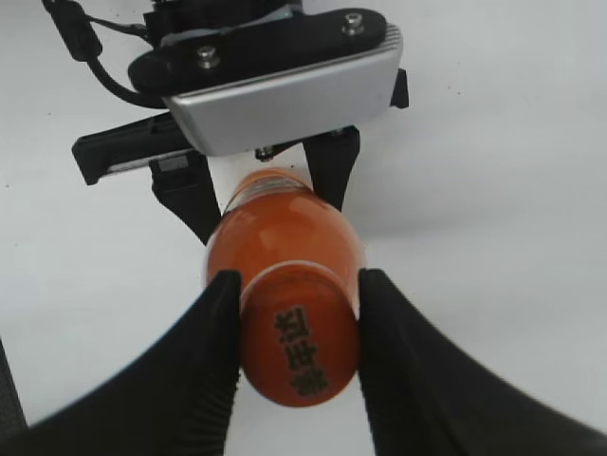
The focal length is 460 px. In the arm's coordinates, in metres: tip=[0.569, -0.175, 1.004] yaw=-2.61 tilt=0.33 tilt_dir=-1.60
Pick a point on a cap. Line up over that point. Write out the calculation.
Cap: pixel (299, 332)
Going straight down, the gripper lands at: (301, 308)
Gap right in the image ≈ -0.004 m
Gap up in the image ≈ -0.001 m
Image right, in the arm's axes = (cos(yaw), sin(yaw)) = (cos(-2.61), sin(-2.61)) = (-0.862, -0.507)
Image up, in the arm's axes = (-sin(yaw), cos(yaw)) = (0.507, -0.862)
Move = gap right × image right + gap up × image up = -0.004 × (-0.862, -0.507) + (-0.001) × (0.507, -0.862) = (0.003, 0.003) m
New position = tip + move = (0.569, -0.175) + (0.003, 0.003) = (0.572, -0.172) m
Length of the move = √(0.003² + 0.003²) = 0.004 m
Lined up before moving (within 0.02 m)? 0.004 < 0.02, so yes
